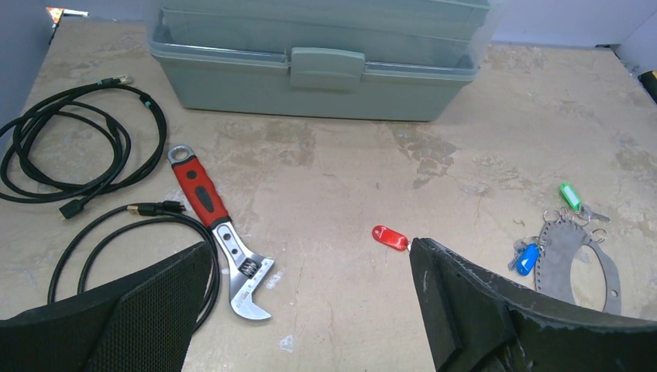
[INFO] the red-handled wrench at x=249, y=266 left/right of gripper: left
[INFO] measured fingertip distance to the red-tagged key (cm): 30.0
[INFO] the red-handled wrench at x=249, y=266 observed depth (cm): 38.0
